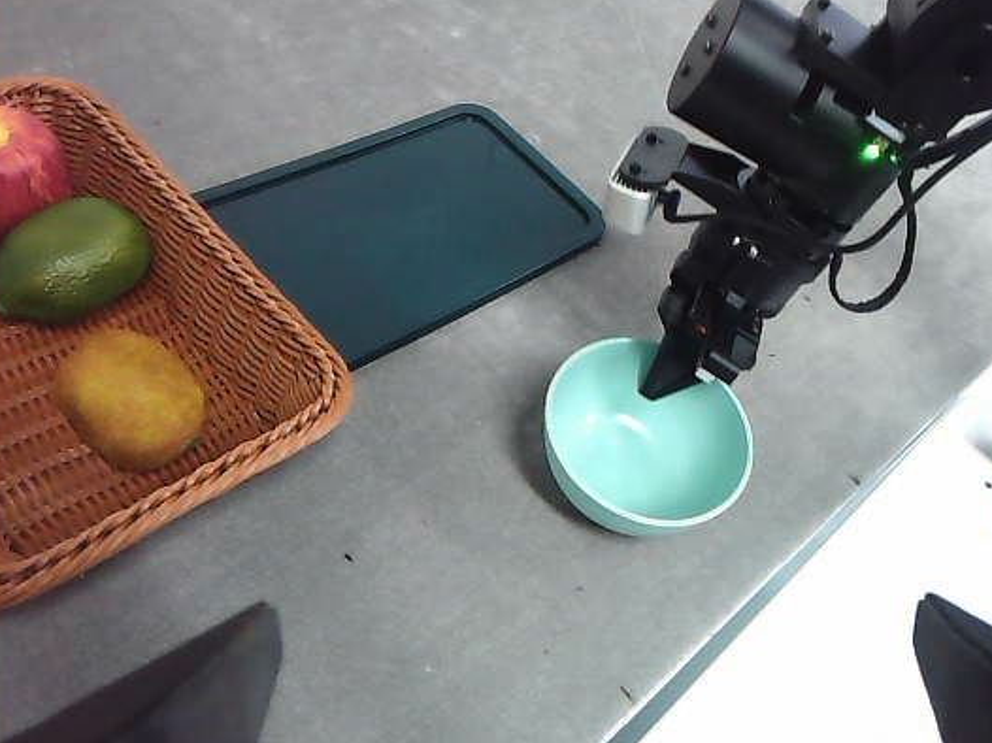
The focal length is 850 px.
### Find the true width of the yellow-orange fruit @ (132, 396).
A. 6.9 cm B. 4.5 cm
A

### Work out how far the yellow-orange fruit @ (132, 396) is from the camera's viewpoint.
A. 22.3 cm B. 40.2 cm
B

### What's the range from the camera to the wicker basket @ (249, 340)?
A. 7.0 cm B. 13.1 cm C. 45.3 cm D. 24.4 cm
C

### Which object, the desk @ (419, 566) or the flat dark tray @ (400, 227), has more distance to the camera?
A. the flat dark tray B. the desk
A

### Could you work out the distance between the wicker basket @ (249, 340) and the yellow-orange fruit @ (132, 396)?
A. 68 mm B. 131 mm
A

